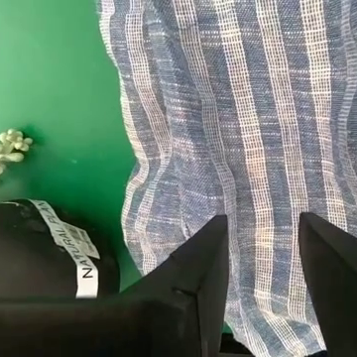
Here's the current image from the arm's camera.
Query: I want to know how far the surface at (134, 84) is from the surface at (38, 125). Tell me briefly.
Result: Approximately 2.9 inches.
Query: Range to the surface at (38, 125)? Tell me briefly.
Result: About 7.8 inches from the camera.
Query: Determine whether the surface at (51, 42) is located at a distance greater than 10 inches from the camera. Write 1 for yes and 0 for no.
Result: 0
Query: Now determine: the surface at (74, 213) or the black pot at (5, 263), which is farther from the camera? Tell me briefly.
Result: The surface at (74, 213), I'd say.
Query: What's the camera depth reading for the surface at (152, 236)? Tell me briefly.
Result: Looks like 6.7 inches.
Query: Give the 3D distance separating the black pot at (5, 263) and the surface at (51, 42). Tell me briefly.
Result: Best guess: 4.3 inches.
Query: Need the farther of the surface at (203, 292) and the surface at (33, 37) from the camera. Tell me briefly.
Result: Farther: the surface at (33, 37)
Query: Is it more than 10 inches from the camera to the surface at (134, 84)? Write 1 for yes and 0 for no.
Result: 0
